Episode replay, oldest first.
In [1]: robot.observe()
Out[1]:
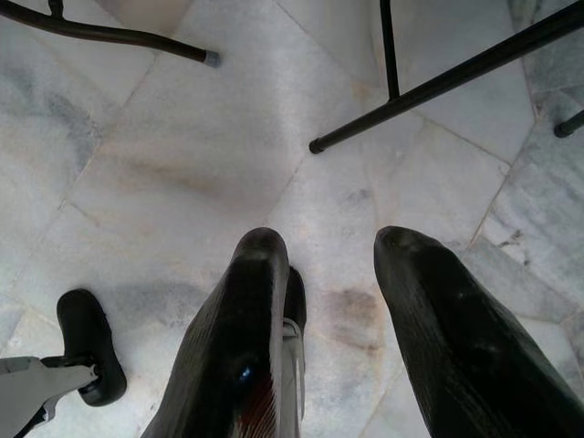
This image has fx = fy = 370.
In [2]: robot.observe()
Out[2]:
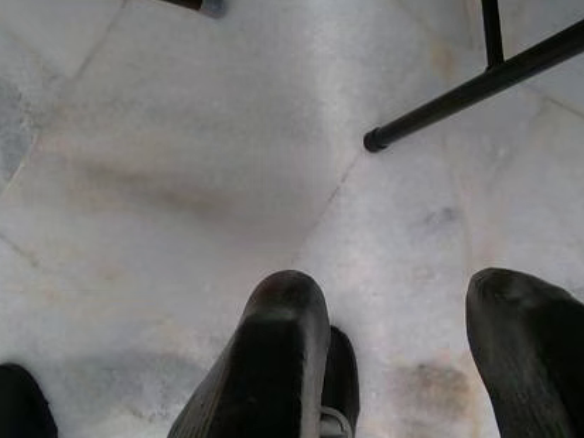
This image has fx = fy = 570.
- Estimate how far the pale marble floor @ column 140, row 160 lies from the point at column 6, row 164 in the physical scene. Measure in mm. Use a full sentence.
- The distance of the point at column 6, row 164 from the pale marble floor @ column 140, row 160 is about 158 millimetres.
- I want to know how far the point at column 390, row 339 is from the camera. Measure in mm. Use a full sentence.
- The range from the camera to the point at column 390, row 339 is 623 millimetres.
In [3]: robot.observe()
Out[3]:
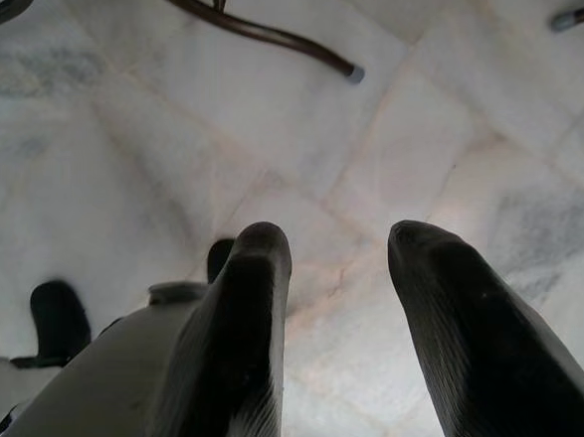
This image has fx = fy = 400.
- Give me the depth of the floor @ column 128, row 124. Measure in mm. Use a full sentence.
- From where the picture was taken, the floor @ column 128, row 124 is about 642 millimetres away.
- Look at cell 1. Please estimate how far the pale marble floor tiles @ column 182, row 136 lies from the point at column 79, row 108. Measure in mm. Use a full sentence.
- A straight line from the pale marble floor tiles @ column 182, row 136 to the point at column 79, row 108 would be 200 millimetres long.
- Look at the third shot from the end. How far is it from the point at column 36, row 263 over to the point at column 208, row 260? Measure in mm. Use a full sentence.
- The real-world distance between the point at column 36, row 263 and the point at column 208, row 260 is approximately 306 millimetres.
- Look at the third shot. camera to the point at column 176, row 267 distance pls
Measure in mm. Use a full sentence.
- The point at column 176, row 267 has a depth from the camera of 637 millimetres.
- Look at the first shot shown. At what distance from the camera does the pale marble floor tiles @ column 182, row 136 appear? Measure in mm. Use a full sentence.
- The distance between the lens and the pale marble floor tiles @ column 182, row 136 is 657 millimetres.
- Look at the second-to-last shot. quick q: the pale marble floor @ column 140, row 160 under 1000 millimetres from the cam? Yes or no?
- Yes
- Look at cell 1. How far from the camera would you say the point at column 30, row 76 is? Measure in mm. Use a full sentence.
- From the lens, the point at column 30, row 76 is about 671 millimetres away.
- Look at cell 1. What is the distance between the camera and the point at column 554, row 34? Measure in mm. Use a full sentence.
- From where the picture was taken, the point at column 554, row 34 is about 279 millimetres away.
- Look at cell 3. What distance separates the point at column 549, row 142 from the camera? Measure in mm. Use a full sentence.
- Seen from the camera, the point at column 549, row 142 lies at a depth of 643 millimetres.
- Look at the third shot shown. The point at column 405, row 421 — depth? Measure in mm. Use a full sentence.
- Relative to the camera, the point at column 405, row 421 sits at a depth of 634 millimetres.
